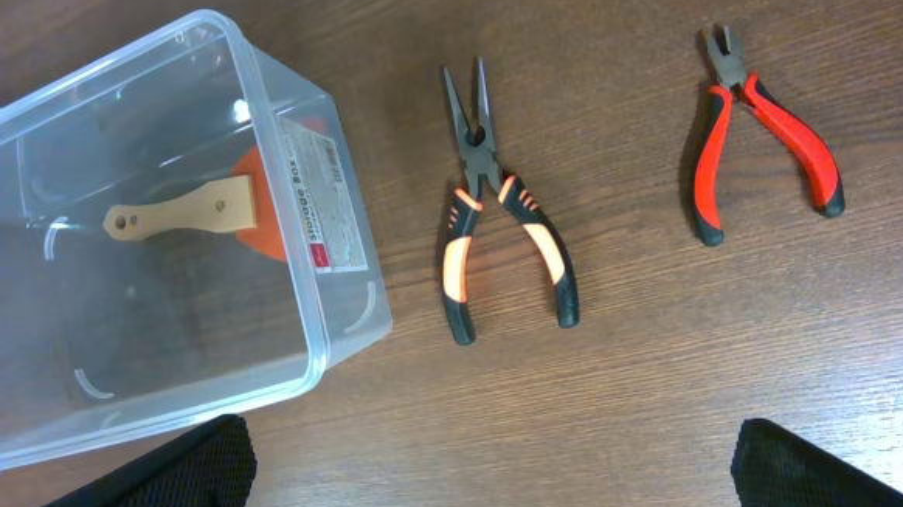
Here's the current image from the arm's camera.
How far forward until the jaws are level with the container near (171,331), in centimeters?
23.9 centimeters

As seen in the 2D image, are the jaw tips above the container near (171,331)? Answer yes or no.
no

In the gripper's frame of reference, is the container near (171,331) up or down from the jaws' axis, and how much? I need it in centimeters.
13.0 centimeters down

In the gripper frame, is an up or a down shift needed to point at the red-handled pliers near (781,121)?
up

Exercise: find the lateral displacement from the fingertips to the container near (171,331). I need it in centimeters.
23.8 centimeters left

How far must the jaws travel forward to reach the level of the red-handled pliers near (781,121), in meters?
0.185 meters

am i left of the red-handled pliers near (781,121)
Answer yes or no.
yes

